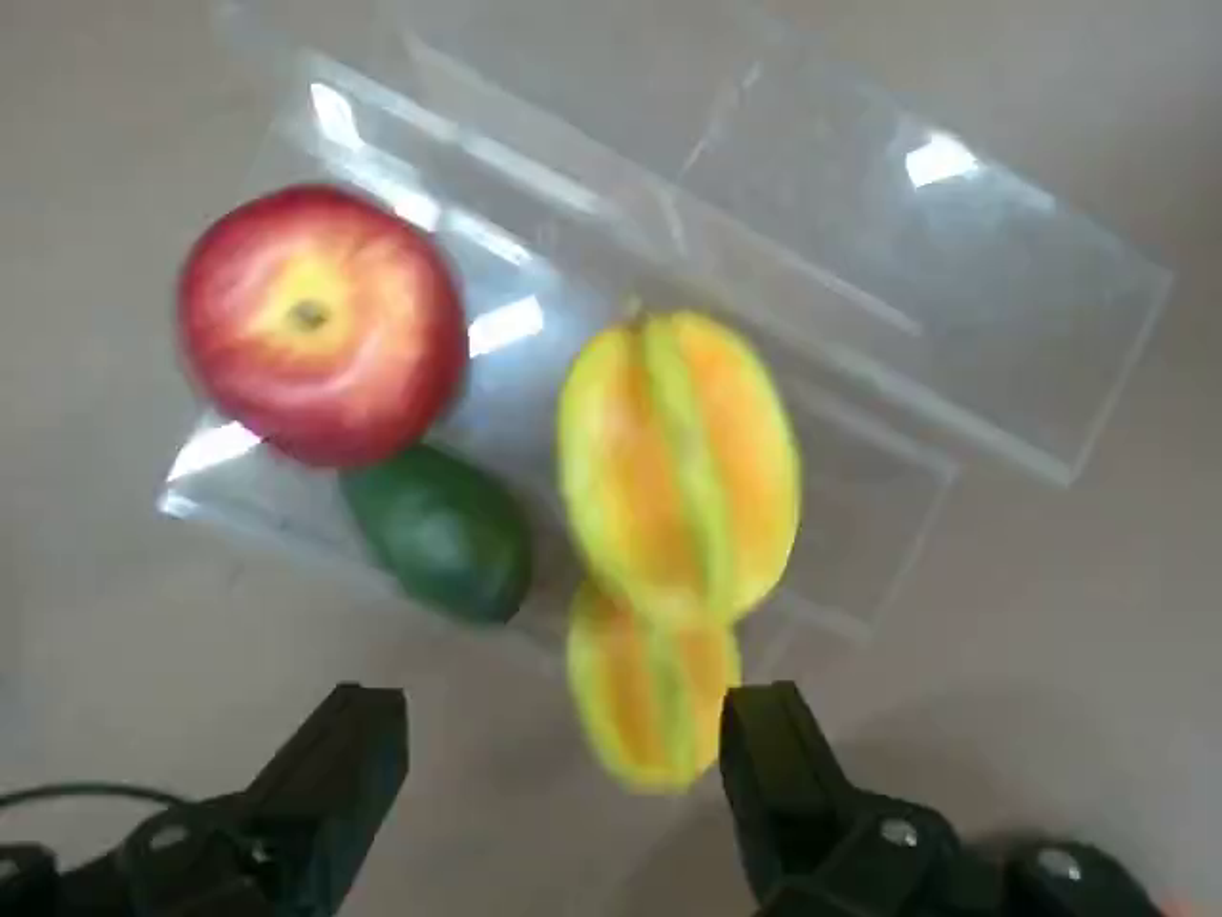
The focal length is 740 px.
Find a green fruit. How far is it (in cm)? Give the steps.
Pixel: (443, 526)
Edge pixels: (384, 566), (514, 502)
Size in pixels = √((514 - 384)² + (566 - 502)²) = 145 px
Real size ≈ 5.5 cm
Distance from the camera = focal length · real size / size in pixels = 740 · 5.5 / 145 = 28.1 cm
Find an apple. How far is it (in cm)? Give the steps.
Pixel: (319, 310)
Edge pixels: (250, 428), (394, 216)
Size in pixels = √((394 - 250)² + (428 - 216)²) = 256 px
Real size ≈ 6.8 cm
Distance from the camera = focal length · real size / size in pixels = 740 · 6.8 / 256 = 19.7 cm
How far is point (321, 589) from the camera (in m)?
0.35
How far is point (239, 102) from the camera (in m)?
0.33
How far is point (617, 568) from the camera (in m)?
0.23
